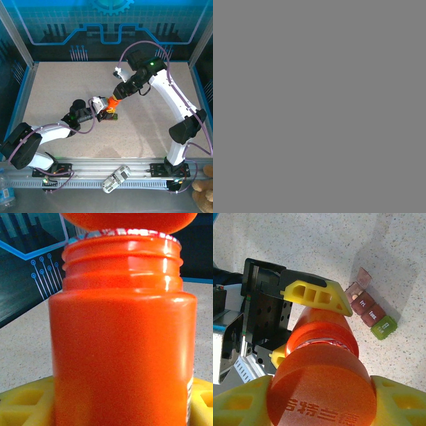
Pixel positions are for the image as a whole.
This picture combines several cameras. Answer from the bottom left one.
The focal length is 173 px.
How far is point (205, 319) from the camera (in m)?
0.42
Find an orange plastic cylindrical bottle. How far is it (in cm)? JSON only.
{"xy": [123, 346], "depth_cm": 4.4}
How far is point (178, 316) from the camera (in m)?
0.05
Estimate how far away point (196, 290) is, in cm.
54.4
